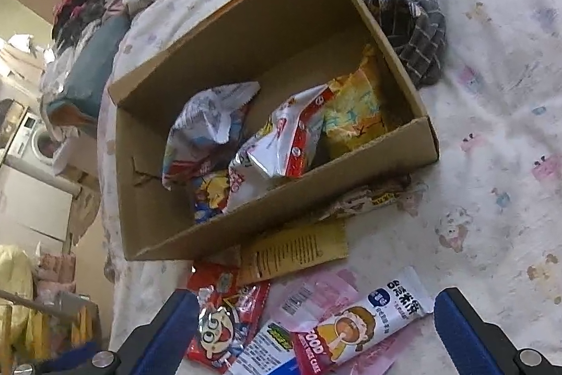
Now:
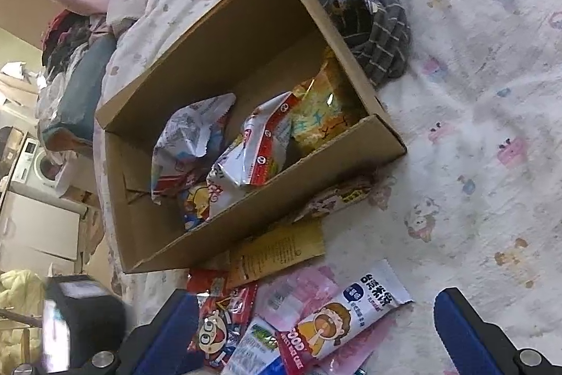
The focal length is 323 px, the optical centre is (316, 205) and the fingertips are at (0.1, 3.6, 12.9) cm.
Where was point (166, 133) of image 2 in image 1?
[185, 114]
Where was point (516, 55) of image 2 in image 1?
[552, 75]
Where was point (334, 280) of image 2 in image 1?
[354, 285]
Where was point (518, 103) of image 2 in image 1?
[553, 122]
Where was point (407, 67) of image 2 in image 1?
[441, 75]
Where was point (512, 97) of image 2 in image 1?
[547, 115]
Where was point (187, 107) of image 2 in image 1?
[209, 91]
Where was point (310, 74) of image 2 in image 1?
[346, 70]
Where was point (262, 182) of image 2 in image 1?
[297, 175]
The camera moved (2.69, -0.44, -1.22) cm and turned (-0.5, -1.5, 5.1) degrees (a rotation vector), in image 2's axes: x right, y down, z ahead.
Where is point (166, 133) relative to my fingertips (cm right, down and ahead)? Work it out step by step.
In image 1: (185, 114)
Lens distortion: too large to triangulate
Depth ≈ 28.6 cm
Right of the camera ≈ -14.7 cm
Down from the camera ≈ -7.0 cm
From the fingertips = (right, down, depth) - fingertips = (-14.7, -7.0, 28.6) - (0.1, 3.6, 12.9) = (-14.8, -10.6, 15.7) cm
Between the fingers? no
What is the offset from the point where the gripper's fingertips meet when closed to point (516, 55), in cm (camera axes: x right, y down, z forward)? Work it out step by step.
In image 1: (552, 75)
Lens distortion: too large to triangulate
Depth ≈ 19.9 cm
Right of the camera ≈ 15.9 cm
Down from the camera ≈ -11.9 cm
From the fingertips = (right, down, depth) - fingertips = (15.9, -11.9, 19.9) - (0.1, 3.6, 12.9) = (15.8, -15.5, 7.0) cm
Between the fingers? no
